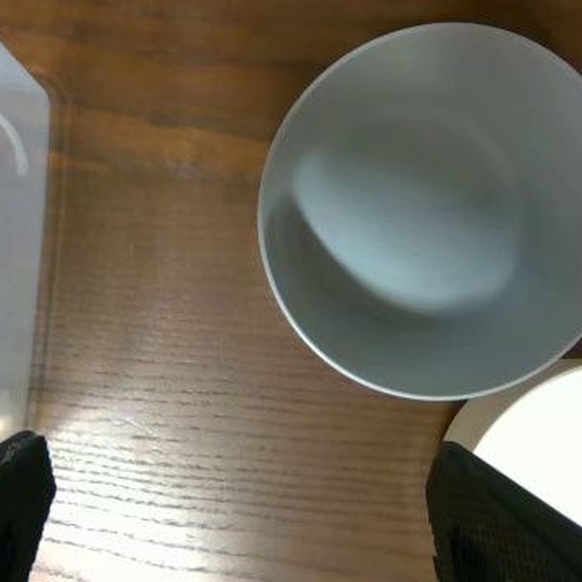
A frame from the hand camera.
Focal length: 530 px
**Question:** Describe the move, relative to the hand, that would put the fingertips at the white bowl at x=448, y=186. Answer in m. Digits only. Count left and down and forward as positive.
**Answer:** -0.087, -0.021, 0.139

